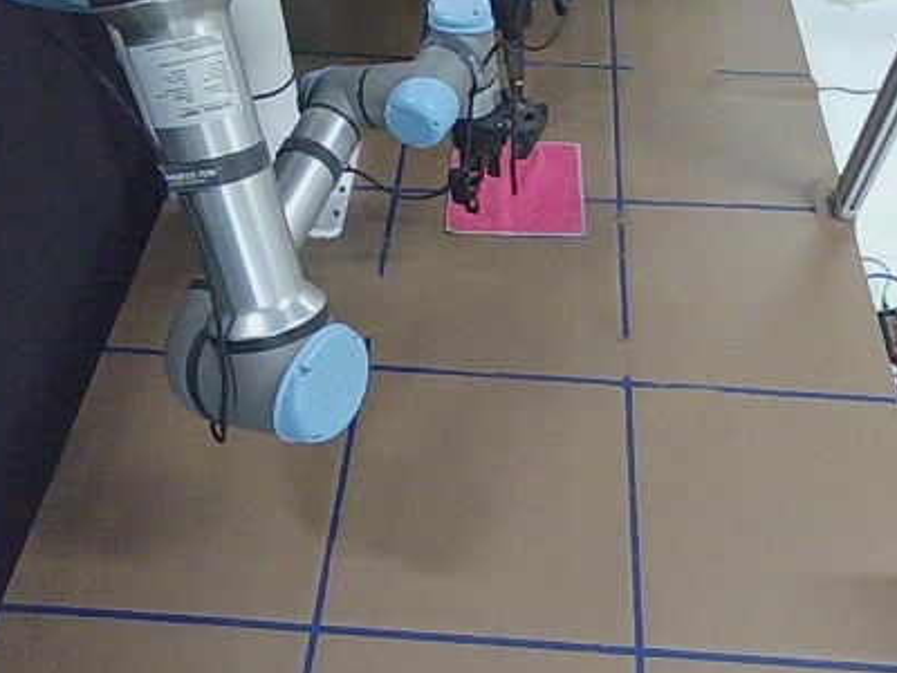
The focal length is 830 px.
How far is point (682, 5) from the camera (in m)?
1.848
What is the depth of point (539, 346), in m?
1.278
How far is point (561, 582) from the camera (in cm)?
105.9
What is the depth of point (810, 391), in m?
1.231
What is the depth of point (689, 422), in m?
1.201
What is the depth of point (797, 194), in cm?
148.5
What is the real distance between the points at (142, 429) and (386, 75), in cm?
60.8
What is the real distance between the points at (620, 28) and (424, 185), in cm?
64.9
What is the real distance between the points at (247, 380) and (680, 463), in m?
0.647
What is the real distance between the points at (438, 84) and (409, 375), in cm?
45.0
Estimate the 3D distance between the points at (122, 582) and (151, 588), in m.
0.040
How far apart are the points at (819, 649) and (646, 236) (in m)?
0.722
